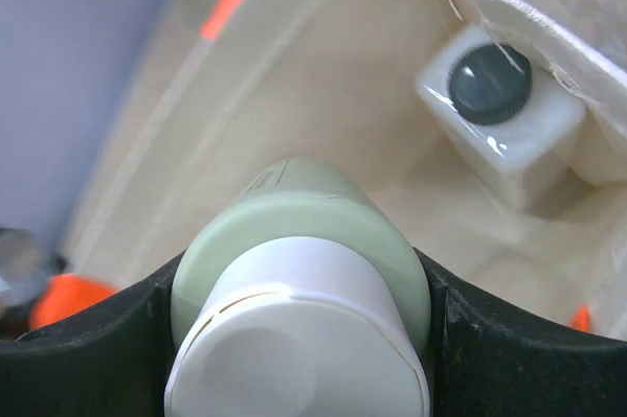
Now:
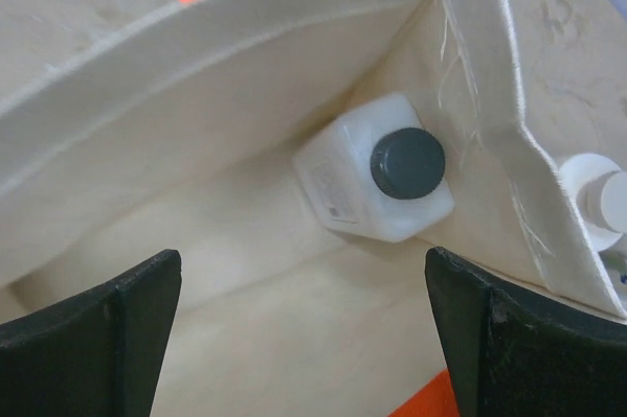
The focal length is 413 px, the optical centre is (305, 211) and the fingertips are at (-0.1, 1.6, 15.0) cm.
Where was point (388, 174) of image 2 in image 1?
[469, 104]
